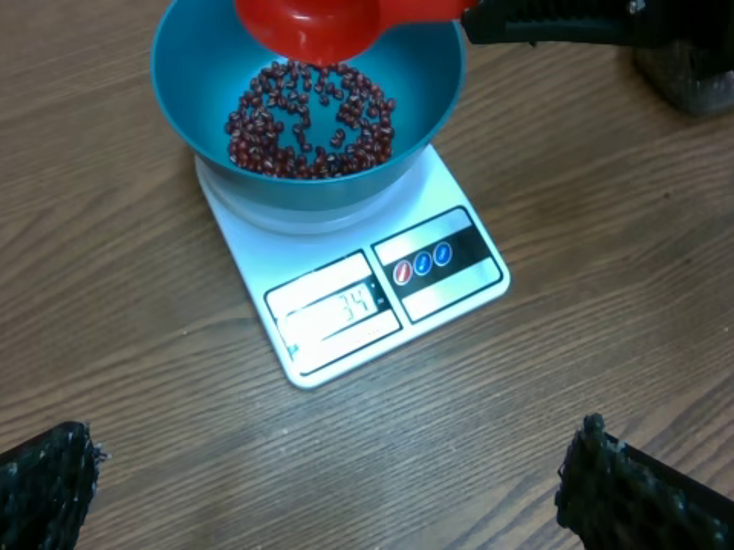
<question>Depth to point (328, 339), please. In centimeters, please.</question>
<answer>Point (328, 339) sits about 29.1cm away.</answer>
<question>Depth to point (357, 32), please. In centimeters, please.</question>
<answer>Point (357, 32) sits about 22.4cm away.</answer>
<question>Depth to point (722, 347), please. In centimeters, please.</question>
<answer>Point (722, 347) sits about 32.5cm away.</answer>
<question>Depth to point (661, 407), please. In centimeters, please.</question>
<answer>Point (661, 407) sits about 30.8cm away.</answer>
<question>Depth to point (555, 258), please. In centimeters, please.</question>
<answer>Point (555, 258) sits about 34.0cm away.</answer>
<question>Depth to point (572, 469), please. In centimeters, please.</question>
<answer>Point (572, 469) sits about 10.1cm away.</answer>
